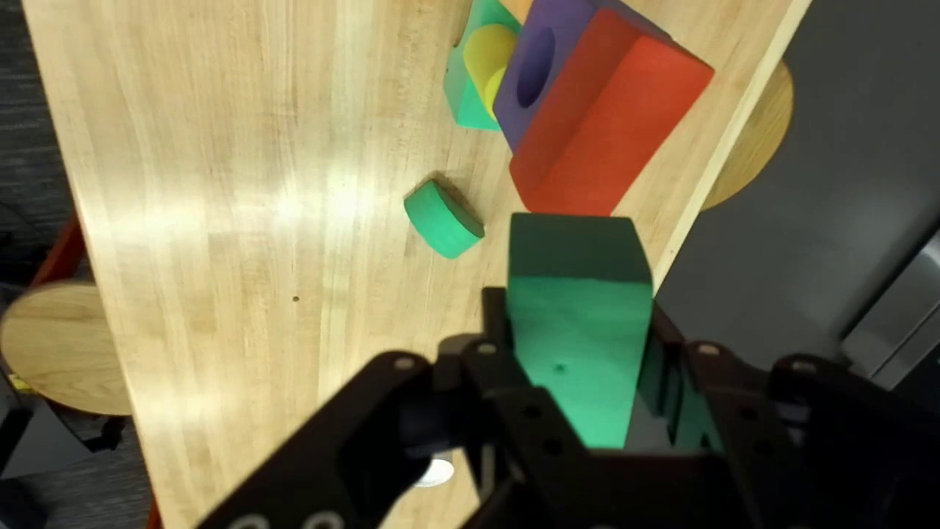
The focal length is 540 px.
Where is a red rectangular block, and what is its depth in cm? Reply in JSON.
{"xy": [631, 81], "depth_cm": 18.7}
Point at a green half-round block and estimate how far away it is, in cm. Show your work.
Pixel: (449, 228)
Edge pixels: (413, 192), (468, 248)
Span in pixels = √((468 - 413)² + (248 - 192)²) = 78 px
Actual span ≈ 7.2 cm
Depth = focal length × actual span / span in pixels = 540 × 7.2 / 78 = 49.8 cm
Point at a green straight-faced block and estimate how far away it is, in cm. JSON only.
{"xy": [579, 289], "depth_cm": 14.6}
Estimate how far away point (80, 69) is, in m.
0.40
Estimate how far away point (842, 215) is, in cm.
218.9
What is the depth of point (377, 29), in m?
0.41
